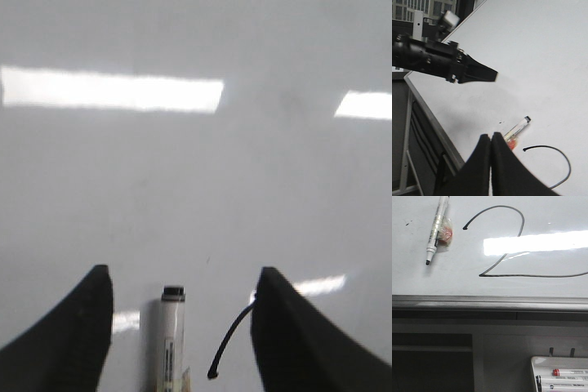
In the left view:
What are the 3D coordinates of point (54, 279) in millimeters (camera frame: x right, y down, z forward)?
(-84, 50, 240)

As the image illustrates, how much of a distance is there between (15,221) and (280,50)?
255 millimetres

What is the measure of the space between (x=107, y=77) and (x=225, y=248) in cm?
14.7

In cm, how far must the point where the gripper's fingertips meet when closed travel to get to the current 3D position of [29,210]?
15.6

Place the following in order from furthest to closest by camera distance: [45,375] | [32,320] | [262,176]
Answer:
[262,176] > [32,320] > [45,375]

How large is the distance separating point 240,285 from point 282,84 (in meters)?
0.172

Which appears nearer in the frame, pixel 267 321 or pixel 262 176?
pixel 267 321

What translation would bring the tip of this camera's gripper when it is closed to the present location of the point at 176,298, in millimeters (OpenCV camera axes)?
(-9, 35, 133)

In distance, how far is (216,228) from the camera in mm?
295

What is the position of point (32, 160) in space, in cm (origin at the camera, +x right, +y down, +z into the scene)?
(-9.9, -2.2, 24.3)

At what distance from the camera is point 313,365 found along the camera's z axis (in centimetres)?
7.2

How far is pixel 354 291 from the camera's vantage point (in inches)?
13.69

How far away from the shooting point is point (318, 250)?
0.337 metres

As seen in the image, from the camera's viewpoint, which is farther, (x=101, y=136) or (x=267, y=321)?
(x=101, y=136)

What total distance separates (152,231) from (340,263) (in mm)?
171

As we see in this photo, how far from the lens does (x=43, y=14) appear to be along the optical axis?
10.07 inches

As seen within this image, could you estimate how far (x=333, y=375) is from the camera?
2.69 inches

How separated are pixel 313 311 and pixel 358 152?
0.319 meters

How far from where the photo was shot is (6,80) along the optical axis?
9.52 inches

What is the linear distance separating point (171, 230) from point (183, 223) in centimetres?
1.0

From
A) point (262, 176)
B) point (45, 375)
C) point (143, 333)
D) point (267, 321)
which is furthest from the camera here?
point (262, 176)

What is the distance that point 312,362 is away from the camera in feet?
0.241

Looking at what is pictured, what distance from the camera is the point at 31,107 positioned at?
24.7 centimetres

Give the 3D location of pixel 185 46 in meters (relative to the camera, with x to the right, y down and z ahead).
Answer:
(-0.008, -0.115, 0.304)

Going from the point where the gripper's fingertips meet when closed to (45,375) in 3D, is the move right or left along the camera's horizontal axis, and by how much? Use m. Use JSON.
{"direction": "left", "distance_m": 0.020}

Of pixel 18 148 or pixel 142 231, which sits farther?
pixel 142 231

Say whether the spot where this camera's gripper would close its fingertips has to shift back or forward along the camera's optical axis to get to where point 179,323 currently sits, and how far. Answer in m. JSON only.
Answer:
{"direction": "forward", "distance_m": 0.136}
